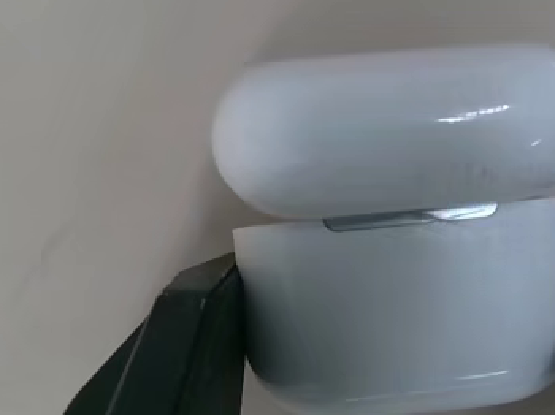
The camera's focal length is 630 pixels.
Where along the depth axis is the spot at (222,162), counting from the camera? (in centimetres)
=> 8.1
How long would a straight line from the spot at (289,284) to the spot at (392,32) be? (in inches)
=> 1.7
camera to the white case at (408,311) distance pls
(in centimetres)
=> 7.8
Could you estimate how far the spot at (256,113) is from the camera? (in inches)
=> 3.0
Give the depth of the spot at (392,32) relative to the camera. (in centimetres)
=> 9.8
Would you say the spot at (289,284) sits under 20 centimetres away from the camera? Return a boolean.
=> True
